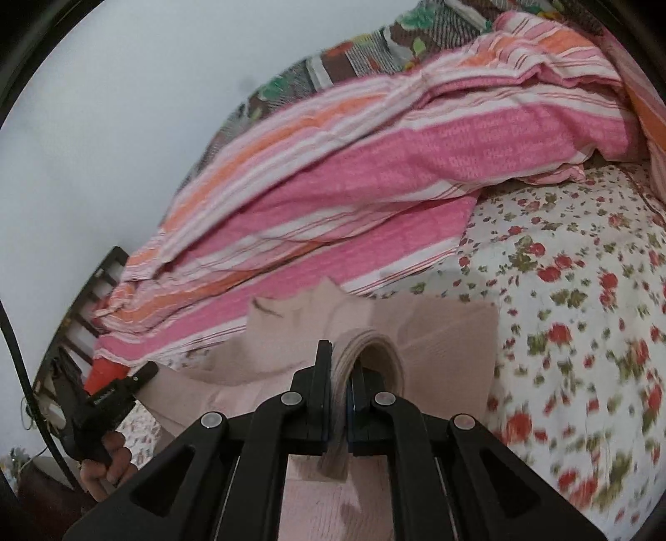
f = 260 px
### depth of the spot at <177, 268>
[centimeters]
44.0 centimetres.

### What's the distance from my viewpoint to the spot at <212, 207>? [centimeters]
33.5 centimetres.

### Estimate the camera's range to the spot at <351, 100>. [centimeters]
26.7 centimetres.

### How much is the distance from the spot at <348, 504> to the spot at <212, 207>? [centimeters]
38.6 centimetres.

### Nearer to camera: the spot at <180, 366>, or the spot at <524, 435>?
The spot at <524, 435>.

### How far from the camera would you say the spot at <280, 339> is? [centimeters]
30.2 centimetres.

